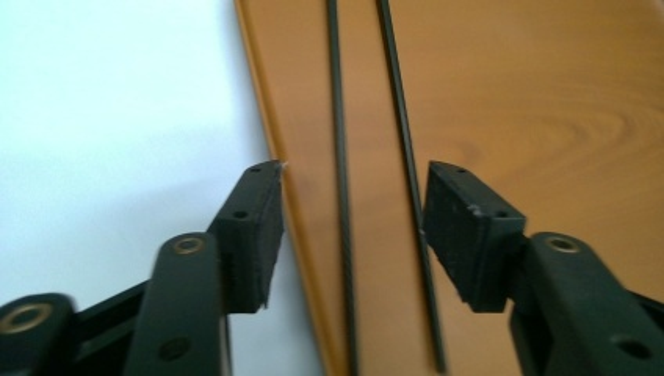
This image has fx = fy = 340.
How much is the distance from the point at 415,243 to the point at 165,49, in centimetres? approx. 15.3 centimetres
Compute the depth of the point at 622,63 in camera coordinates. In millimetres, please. approx. 259 millimetres
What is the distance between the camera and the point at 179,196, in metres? approx. 0.145 metres
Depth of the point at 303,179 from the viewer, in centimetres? approx. 16.0 centimetres
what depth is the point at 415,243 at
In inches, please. approx. 6.5 inches
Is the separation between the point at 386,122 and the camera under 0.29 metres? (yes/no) yes
